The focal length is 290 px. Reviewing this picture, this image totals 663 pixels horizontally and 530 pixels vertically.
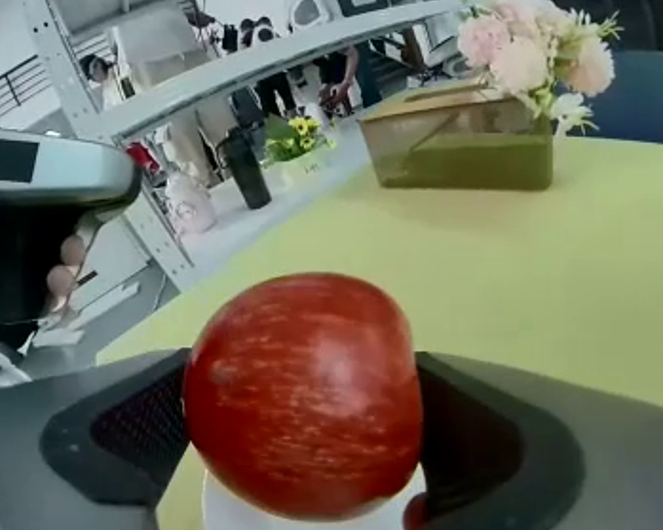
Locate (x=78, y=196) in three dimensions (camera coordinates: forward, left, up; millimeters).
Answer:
(98, 113, 27)

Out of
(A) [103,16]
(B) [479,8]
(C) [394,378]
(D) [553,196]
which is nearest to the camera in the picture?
(C) [394,378]

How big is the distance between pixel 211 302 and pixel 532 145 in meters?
0.368

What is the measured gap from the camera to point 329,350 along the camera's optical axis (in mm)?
67

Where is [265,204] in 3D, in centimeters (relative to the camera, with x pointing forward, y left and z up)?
(73.9, 17.7, 16.1)

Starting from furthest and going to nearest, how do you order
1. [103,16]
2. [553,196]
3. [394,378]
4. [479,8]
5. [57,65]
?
[103,16] > [57,65] > [553,196] > [479,8] > [394,378]

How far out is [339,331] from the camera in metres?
0.070

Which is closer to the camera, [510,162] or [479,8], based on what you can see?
[479,8]

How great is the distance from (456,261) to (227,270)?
0.876 feet

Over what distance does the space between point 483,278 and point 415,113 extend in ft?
0.586

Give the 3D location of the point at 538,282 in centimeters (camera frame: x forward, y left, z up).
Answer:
(19.1, -15.0, -1.7)

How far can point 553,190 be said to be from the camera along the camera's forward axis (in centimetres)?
24.9

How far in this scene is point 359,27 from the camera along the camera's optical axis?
60.9 centimetres

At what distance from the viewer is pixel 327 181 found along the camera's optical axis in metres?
0.723

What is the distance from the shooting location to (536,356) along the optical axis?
0.156 m

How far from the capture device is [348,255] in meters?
0.296

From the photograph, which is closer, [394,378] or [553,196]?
[394,378]

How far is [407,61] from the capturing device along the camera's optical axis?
402.6 centimetres

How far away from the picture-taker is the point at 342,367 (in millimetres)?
66

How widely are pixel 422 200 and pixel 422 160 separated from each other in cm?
4.6

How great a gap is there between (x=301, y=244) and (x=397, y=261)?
128mm

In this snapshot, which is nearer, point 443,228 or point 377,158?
point 443,228

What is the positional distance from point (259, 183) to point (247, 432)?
713mm
